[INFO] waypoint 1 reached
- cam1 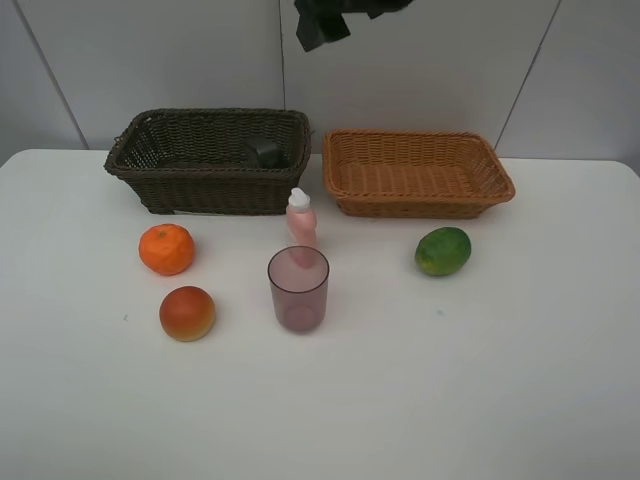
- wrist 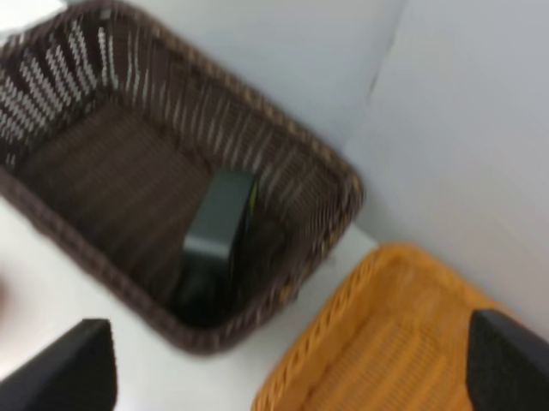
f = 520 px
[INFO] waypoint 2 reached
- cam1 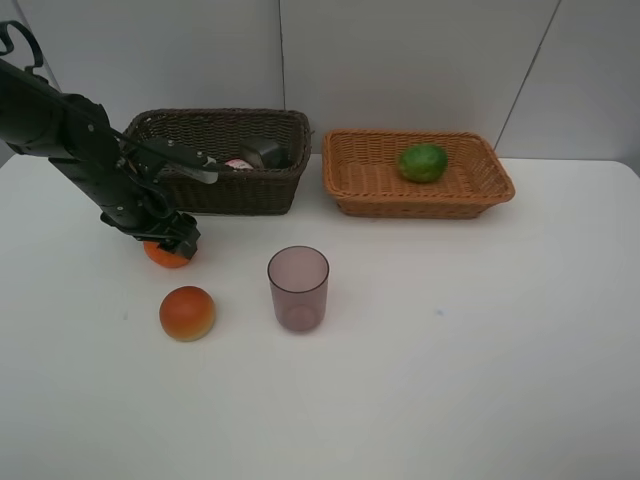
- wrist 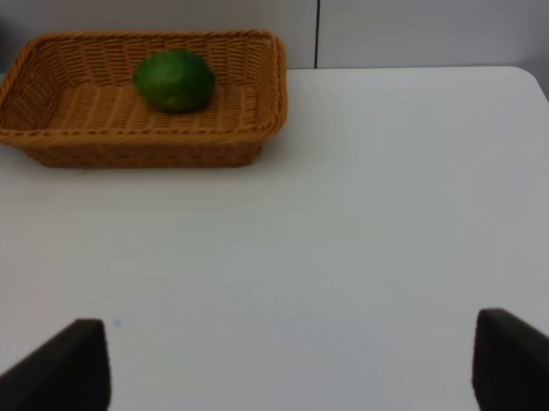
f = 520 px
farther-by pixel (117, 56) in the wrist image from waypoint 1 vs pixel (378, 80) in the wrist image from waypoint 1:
98 millimeters.
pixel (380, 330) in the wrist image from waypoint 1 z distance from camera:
482 millimeters.
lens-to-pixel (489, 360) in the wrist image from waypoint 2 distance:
114 millimeters.
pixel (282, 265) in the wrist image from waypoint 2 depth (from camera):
473 millimeters.
